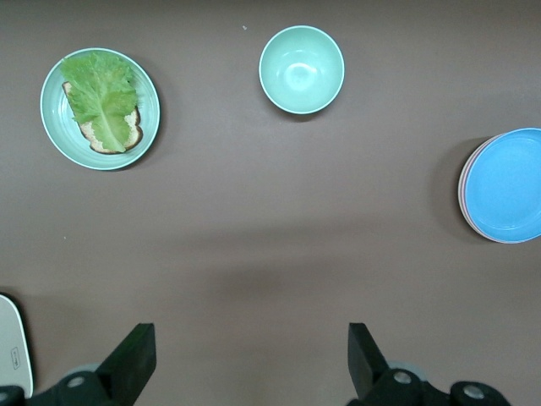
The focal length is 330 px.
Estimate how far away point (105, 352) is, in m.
0.624
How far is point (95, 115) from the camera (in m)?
0.542
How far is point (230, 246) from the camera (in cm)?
60.0
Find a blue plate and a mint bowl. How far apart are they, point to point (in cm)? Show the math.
Blue plate: at (502, 194), depth ≈ 58.5 cm
Mint bowl: at (301, 63), depth ≈ 55.4 cm
Difference in the image plane ≈ 42.8 cm
Depth difference = 58.5 - 55.4 = 3.1 cm
Distance = √(difference in the image plane² + depth difference²) = √(42.8² + 3.1²) = 42.9 cm
